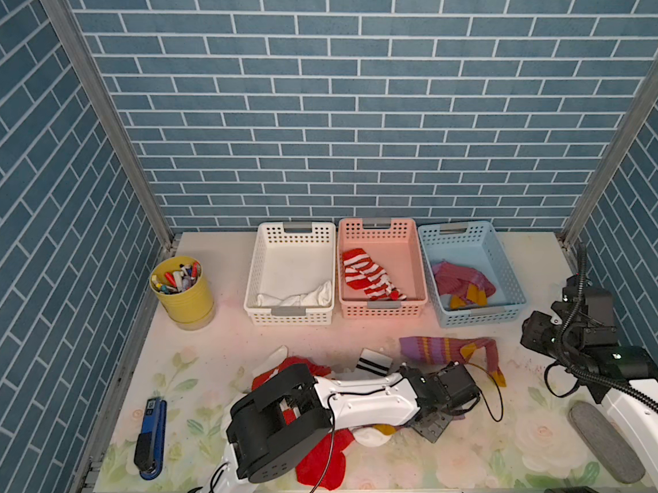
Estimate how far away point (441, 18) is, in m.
0.820
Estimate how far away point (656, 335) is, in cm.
92.4
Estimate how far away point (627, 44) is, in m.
0.853
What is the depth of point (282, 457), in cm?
48.0
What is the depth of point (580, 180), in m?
1.132
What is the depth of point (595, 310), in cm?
58.9
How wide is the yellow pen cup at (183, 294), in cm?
10.3
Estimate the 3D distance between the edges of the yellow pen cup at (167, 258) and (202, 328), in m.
0.184
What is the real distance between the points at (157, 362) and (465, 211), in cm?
89.2
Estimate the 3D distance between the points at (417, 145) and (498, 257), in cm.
36.1
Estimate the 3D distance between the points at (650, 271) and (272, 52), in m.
0.948
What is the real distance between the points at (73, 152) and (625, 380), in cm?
104.1
